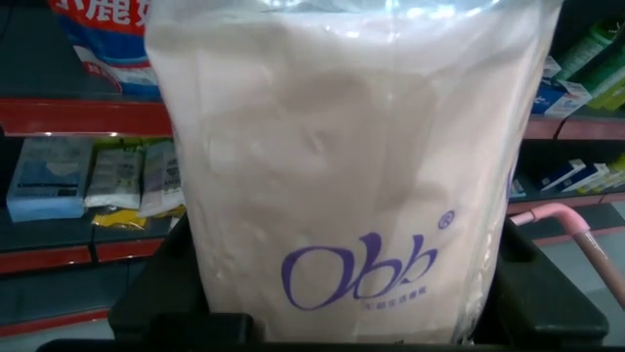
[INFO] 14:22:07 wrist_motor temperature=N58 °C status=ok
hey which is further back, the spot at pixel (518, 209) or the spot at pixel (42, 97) spot at pixel (518, 209)
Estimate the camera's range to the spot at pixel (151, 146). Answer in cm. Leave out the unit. 74.6
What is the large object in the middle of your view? A pale plastic package
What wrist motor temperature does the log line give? N58 °C
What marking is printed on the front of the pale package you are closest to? It has the purple lettering "Obb" with smaller purple characters beneath it.
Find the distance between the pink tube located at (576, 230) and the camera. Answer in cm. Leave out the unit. 51.8
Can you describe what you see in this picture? A pale package with purple lettering is right in front of the gripper, with store shelves of assorted packaged goods behind it.
